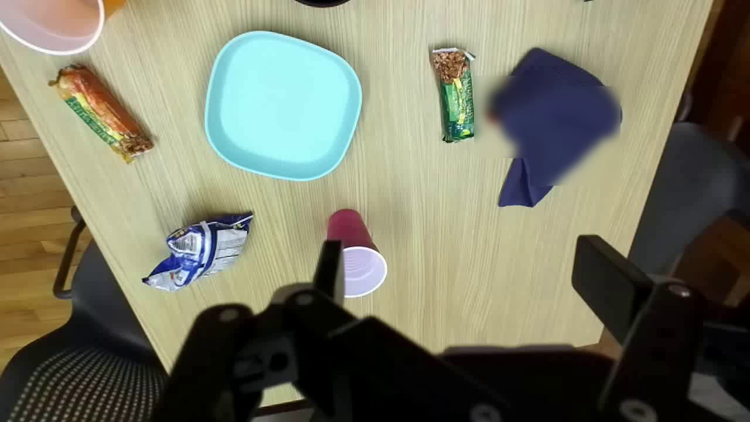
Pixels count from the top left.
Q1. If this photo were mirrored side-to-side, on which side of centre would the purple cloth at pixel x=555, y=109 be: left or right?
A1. left

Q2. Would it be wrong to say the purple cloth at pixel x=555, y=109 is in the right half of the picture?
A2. no

